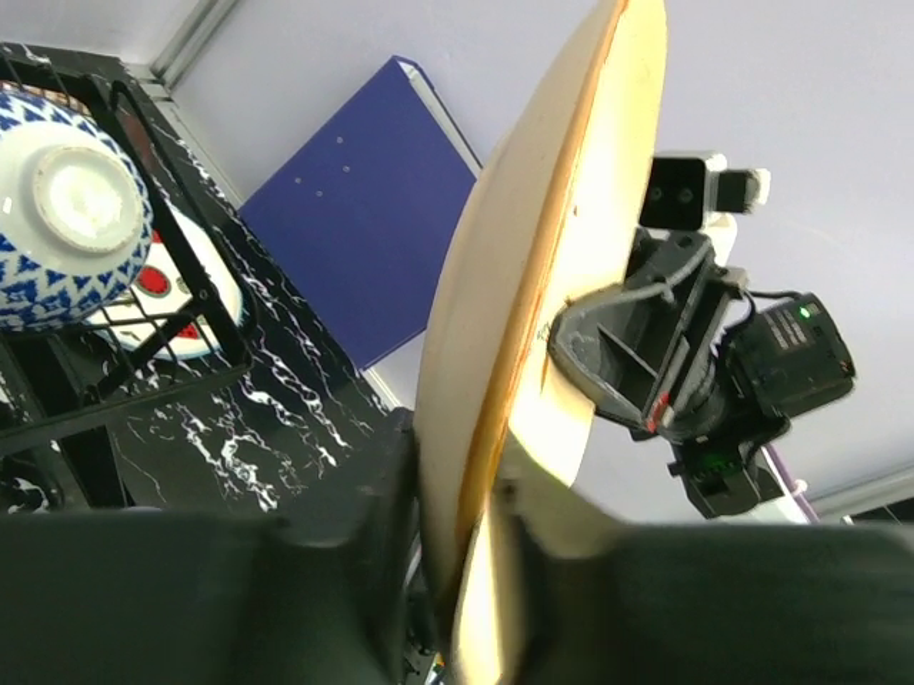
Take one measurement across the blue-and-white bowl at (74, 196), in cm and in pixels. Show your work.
Physical size: about 10.0 cm
Opposite edges: (76, 113), (76, 321)
Apparent size = 321 - 113 = 208 px
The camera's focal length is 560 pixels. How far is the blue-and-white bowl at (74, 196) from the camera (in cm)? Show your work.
Distance from the camera = focal length * physical size / apparent size = 560 * 10.0 / 208 = 26.9 cm
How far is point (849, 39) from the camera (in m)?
0.580
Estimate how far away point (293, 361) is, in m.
0.699
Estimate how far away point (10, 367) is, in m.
0.437
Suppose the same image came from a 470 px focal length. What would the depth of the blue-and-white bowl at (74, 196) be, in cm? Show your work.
Distance from the camera = focal length * physical size / apparent size = 470 * 10.0 / 208 = 22.6 cm
